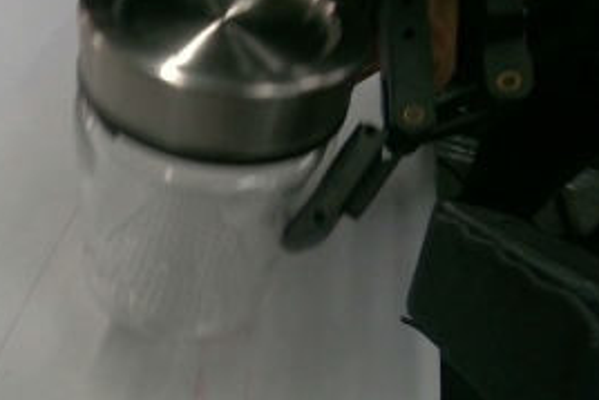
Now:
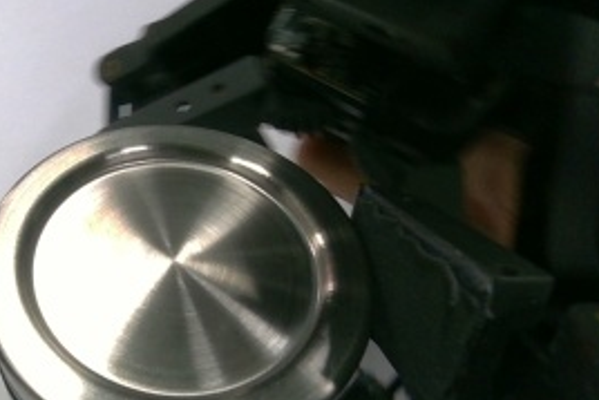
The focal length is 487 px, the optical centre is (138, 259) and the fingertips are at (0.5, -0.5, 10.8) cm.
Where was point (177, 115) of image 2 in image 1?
out of view
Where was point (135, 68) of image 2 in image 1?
out of view
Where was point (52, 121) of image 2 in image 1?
[45, 48]
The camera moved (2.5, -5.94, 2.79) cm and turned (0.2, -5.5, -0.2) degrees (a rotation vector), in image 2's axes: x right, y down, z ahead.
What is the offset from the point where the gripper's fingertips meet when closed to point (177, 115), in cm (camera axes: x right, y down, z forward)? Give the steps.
Match in image 1: out of view, so can't triangulate
Estimated depth ≈ 12.6 cm
Right of the camera = (x − centre x) × depth ÷ focal length = (177 − 138) × 12.6 ÷ 487 = 1.0 cm
Down from the camera = (y − centre y) × depth ÷ focal length = (115 − 259) × 12.6 ÷ 487 = -3.7 cm
Offset = (right, down, depth) − fingertips = (1.0, -3.7, 12.6) − (0.5, -0.5, 10.8) = (0.5, -3.2, 1.8) cm
Between the fingers? no
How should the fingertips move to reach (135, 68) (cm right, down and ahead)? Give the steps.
Match in image 1: out of view, so can't triangulate
Estimated depth ≈ 13.6 cm
Right of the camera = (x − centre x) × depth ÷ focal length = (135 − 138) × 13.6 ÷ 487 = -0.1 cm
Down from the camera = (y − centre y) × depth ÷ focal length = (68 − 259) × 13.6 ÷ 487 = -5.3 cm
Offset = (right, down, depth) − fingertips = (-0.1, -5.3, 13.6) − (0.5, -0.5, 10.8) = (-0.6, -4.8, 2.8) cm
Between the fingers? no
